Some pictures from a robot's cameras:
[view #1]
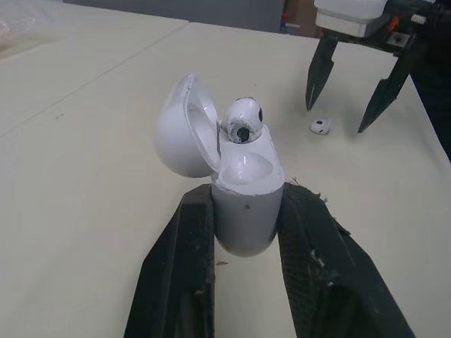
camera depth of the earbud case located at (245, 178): 8 cm
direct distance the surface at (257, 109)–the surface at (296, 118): 24 cm
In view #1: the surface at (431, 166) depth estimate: 28 cm
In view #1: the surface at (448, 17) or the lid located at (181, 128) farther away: the surface at (448, 17)
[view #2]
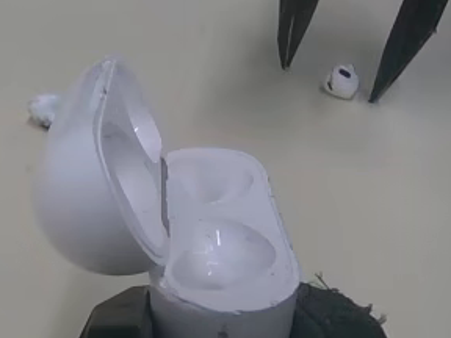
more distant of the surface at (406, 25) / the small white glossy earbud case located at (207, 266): the surface at (406, 25)
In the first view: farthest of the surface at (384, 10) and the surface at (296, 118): the surface at (296, 118)
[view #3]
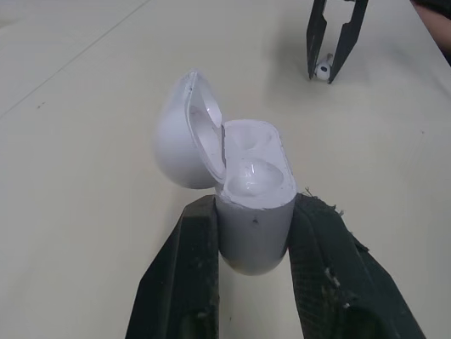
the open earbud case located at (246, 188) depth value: 8 cm
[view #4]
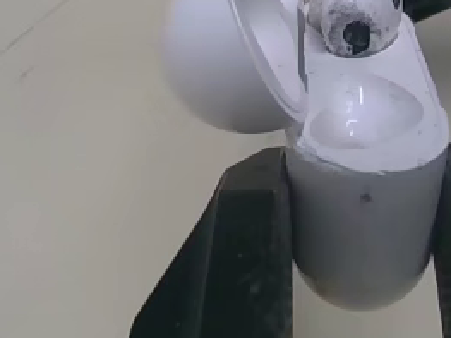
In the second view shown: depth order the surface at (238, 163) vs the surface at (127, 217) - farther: the surface at (238, 163)
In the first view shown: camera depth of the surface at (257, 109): 9 cm
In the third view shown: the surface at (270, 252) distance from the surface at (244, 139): 3 cm
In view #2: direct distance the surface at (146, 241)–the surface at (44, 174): 2 cm
